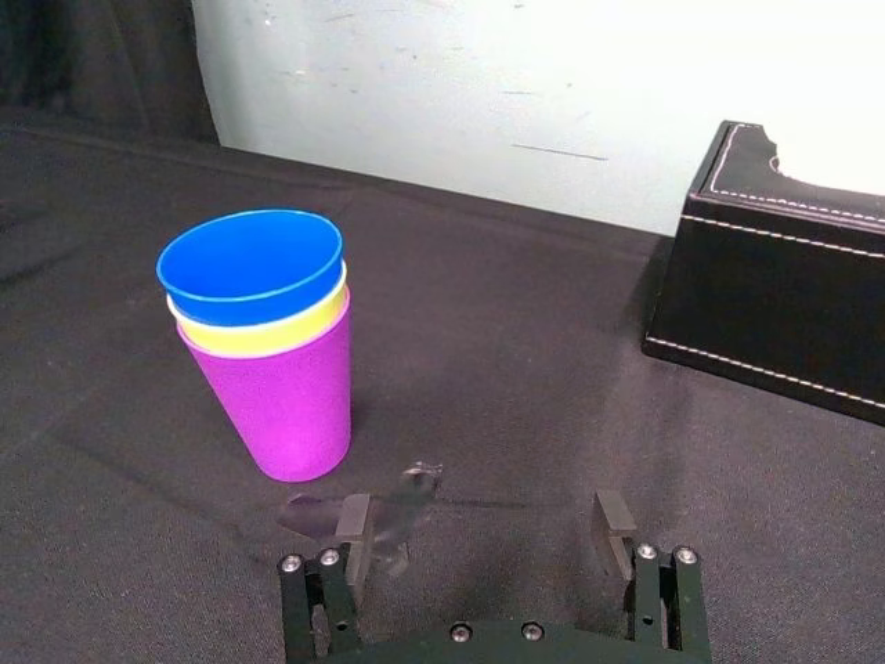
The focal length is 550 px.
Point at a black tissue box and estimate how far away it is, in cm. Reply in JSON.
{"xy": [769, 303], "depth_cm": 25.5}
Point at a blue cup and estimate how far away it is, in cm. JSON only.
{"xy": [256, 266], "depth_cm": 21.4}
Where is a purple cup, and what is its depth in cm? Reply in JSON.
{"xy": [284, 400], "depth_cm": 19.9}
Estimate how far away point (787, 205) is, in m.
0.24
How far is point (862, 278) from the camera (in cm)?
23.0
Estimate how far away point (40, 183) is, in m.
0.50
